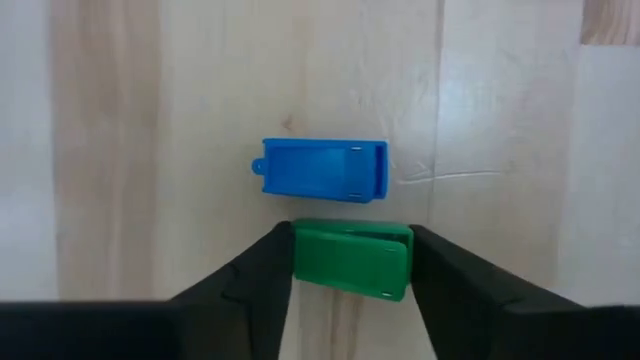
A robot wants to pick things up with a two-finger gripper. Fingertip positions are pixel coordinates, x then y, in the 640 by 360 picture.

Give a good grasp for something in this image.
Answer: [[319, 228], [322, 105]]

